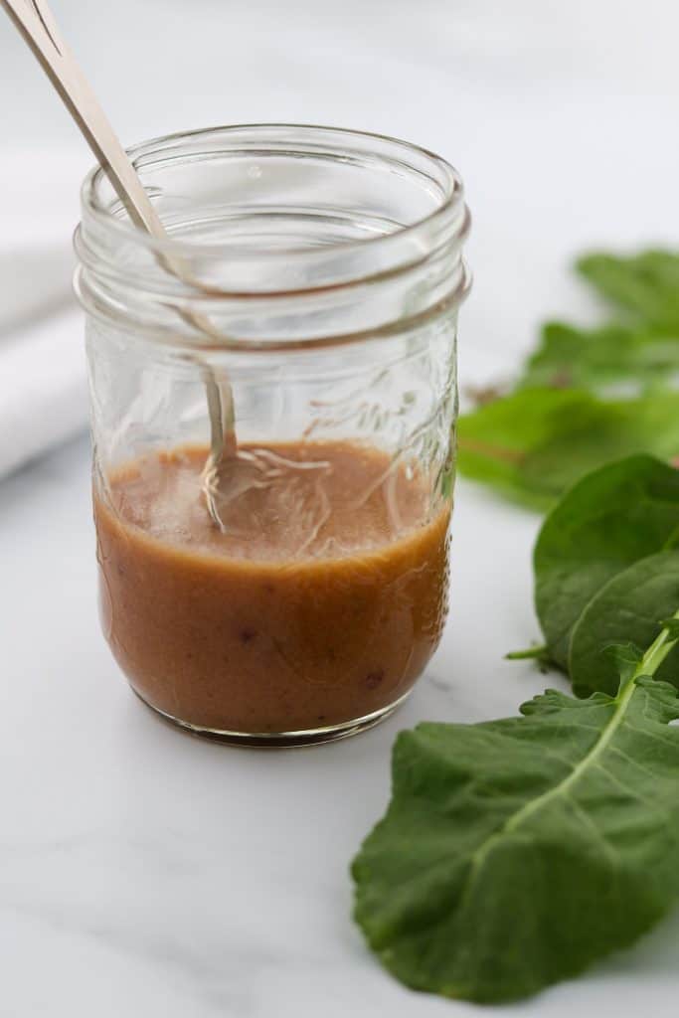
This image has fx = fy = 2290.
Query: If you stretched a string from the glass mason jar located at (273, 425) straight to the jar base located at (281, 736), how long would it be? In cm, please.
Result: About 6.1 cm apart.
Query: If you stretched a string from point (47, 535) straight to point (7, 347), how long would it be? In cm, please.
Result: About 6.5 cm apart.
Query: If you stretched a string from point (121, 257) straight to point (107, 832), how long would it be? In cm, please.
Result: About 10.5 cm apart.
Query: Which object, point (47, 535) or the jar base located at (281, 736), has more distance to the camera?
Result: My answer is point (47, 535).
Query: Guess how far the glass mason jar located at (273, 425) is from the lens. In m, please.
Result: About 0.448 m from the camera.
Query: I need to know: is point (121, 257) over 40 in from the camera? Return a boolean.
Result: false
